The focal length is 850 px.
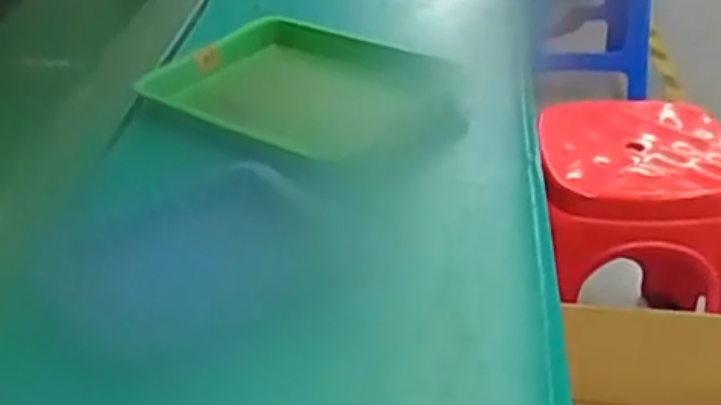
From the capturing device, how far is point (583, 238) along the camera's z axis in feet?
3.744

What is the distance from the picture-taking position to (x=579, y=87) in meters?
2.134

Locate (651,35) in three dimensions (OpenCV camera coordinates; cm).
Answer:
(92.2, -52.9, 272.8)

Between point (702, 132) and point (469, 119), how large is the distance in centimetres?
73.4

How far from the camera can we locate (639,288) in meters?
1.612

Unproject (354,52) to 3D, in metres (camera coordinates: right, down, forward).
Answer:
(-0.005, -0.122, 0.689)

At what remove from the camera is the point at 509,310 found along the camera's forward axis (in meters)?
0.454

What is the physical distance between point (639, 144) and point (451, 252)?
2.591 feet

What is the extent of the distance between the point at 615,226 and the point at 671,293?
0.566 m

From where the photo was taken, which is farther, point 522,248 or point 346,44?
point 346,44

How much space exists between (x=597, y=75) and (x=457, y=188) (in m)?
1.708

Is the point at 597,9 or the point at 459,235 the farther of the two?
the point at 597,9

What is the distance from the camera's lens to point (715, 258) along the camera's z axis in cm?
113.4

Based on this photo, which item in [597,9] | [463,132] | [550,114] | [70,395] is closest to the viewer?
[70,395]

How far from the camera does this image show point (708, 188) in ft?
3.635

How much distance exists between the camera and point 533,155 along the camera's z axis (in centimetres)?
59.0

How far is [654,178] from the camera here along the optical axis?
111.1cm

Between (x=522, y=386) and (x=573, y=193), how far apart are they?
2.447 ft

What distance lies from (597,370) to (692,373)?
0.114m

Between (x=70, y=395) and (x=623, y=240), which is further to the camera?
(x=623, y=240)

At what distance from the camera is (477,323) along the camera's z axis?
443 mm

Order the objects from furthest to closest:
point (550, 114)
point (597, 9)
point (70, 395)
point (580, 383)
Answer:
point (597, 9), point (550, 114), point (580, 383), point (70, 395)

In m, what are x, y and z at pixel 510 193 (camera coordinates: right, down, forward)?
(0.094, -0.006, 0.536)
